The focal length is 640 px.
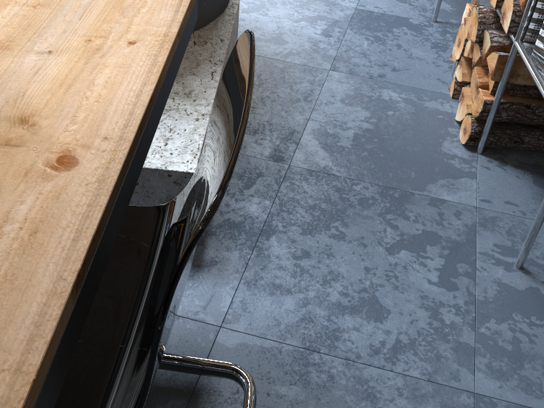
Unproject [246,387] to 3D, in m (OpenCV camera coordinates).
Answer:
(-0.05, 0.39, 1.38)

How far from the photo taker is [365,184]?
6.63 ft

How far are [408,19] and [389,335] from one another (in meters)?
1.99

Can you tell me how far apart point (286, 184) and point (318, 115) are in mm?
441

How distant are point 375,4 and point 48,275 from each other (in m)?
2.86

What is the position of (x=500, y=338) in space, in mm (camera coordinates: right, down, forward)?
(563, 331, 1577)

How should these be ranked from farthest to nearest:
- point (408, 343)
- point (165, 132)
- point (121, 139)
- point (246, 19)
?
point (246, 19)
point (165, 132)
point (408, 343)
point (121, 139)

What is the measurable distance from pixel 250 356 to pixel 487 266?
2.41 feet

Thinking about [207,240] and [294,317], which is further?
[207,240]

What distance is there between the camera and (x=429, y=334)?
1.57 meters

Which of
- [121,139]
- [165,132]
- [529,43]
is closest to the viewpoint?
[121,139]

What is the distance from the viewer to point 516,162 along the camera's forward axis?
2.19 metres

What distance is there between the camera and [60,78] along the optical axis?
37.1 inches

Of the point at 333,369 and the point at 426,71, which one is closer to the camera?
the point at 333,369

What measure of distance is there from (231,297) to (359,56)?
1489 mm

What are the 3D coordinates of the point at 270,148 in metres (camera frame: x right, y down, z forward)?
(-0.01, -0.18, 2.13)

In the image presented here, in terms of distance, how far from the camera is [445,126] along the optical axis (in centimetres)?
234

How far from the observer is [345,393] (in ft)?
4.64

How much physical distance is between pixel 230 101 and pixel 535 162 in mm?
1672

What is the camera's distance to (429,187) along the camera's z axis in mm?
2039

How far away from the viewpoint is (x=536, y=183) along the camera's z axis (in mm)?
2104

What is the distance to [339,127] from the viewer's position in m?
2.27

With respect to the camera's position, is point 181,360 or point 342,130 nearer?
point 181,360
